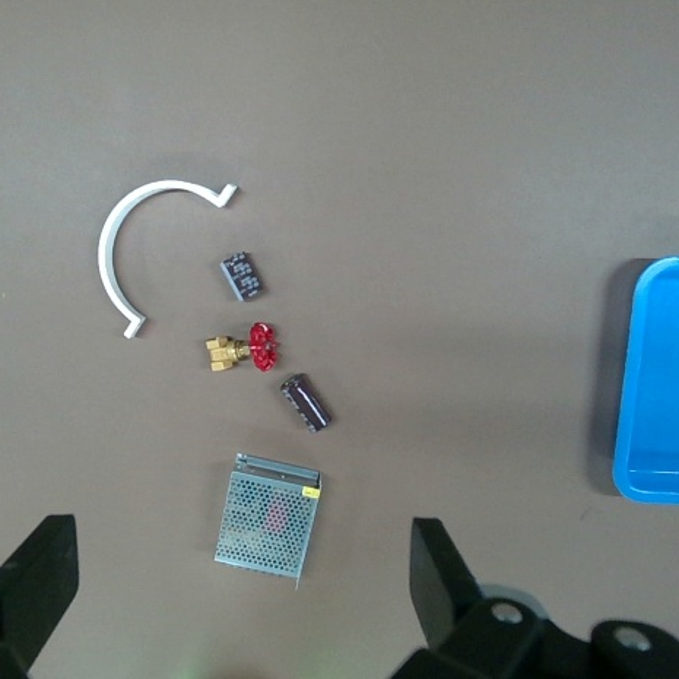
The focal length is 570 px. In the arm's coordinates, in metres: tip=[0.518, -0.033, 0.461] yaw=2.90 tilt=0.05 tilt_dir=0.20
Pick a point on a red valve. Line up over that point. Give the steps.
Red valve: pixel (263, 343)
Spot straight below the gripper: (290, 344)
Error right in the picture ≈ -0.026 m
Error up in the picture ≈ 0.007 m
Picture right, in the arm's axes = (cos(yaw), sin(yaw)) = (cos(2.90), sin(2.90)) = (-0.971, 0.239)
Picture up, in the arm's axes = (-sin(yaw), cos(yaw)) = (-0.239, -0.971)
Move = error right × picture right + error up × picture up = -0.026 × (-0.971, 0.239) + 0.007 × (-0.239, -0.971) = (0.024, -0.013) m
New position = tip + move = (0.518, -0.033) + (0.024, -0.013) = (0.542, -0.046) m
Distance to move = √(0.024² + (-0.013)²) = 0.027 m
Lined up to begin with (within 0.02 m)? 0.027 ≥ 0.02, so no
